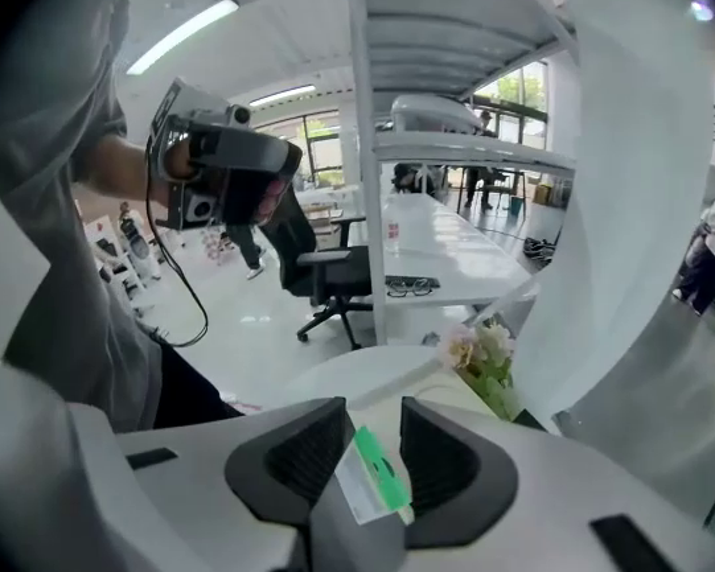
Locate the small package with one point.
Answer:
(378, 476)

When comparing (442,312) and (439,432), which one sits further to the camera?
(442,312)

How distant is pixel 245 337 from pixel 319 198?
1.667m

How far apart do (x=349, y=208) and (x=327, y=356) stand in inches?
69.35

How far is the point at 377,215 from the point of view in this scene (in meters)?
0.396

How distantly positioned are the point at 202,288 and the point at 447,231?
250.7 centimetres

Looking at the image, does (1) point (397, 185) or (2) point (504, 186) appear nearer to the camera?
(1) point (397, 185)

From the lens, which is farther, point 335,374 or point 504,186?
point 504,186

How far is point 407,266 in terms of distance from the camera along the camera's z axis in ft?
2.442

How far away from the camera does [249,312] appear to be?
5.255 feet

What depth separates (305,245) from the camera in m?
1.204

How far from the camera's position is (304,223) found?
1230mm

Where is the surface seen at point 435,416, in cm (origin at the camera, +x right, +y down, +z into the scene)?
(3.3, 5.6, 7.2)

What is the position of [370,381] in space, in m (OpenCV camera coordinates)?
(0.021, 0.166, 0.325)

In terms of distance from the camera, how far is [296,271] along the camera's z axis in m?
1.049

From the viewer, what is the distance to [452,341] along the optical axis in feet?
0.806

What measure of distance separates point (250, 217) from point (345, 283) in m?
0.797

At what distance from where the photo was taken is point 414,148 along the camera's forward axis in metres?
0.341
